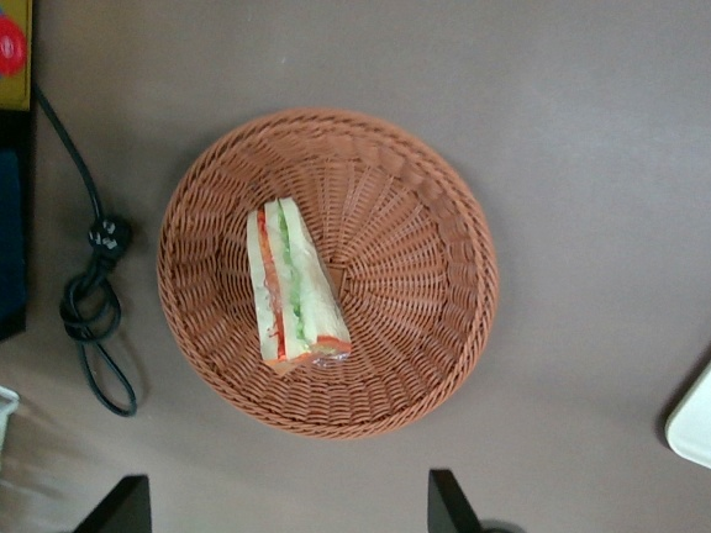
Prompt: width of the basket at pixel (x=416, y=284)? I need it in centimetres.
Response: about 28.9 centimetres

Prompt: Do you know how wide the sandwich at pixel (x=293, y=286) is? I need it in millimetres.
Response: about 63 millimetres

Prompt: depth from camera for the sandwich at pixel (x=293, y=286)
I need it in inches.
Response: about 14.5 inches

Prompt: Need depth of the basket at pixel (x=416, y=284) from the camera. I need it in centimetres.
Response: about 43.2 centimetres

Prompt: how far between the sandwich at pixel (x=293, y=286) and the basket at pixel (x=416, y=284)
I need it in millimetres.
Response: about 120 millimetres

